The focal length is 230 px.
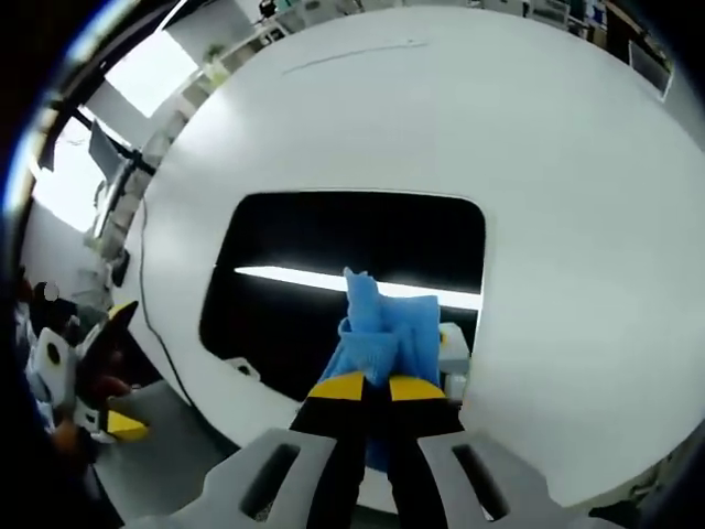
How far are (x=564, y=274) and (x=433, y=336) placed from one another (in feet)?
0.353

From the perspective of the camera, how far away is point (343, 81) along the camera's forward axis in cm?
25.0

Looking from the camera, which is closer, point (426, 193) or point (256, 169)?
point (426, 193)

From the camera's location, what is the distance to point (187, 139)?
1.331 ft

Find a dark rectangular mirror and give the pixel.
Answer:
(331,265)

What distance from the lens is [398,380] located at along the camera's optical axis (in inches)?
3.81

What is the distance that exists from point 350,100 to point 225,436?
0.388 meters

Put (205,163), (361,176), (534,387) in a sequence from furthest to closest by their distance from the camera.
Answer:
(205,163) > (361,176) > (534,387)

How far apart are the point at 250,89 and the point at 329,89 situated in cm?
29.2

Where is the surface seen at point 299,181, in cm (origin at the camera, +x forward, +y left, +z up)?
(20.1, 6.2, 8.3)

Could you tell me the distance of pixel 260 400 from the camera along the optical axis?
151 mm

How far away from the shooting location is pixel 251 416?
149 millimetres

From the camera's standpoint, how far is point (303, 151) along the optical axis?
215 mm

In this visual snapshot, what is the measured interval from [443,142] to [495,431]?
222 mm

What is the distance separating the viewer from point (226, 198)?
0.234m

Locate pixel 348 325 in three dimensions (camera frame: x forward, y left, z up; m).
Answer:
(0.115, 0.008, -0.028)

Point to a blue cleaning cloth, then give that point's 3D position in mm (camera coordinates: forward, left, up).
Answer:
(380,331), at (107, -8, -29)

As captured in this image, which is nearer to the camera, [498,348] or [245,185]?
[498,348]

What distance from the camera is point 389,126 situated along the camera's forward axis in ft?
0.634
